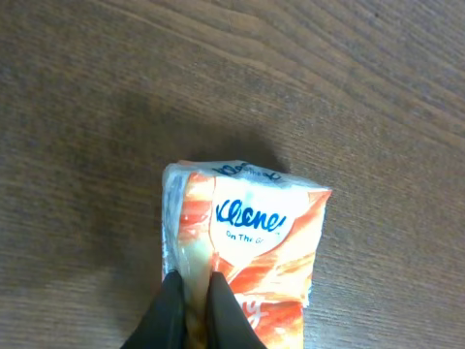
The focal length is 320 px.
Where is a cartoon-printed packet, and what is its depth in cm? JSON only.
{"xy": [242, 209], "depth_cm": 9.1}
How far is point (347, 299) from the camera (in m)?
0.132
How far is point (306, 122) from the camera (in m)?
0.121
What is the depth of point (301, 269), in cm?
10.3
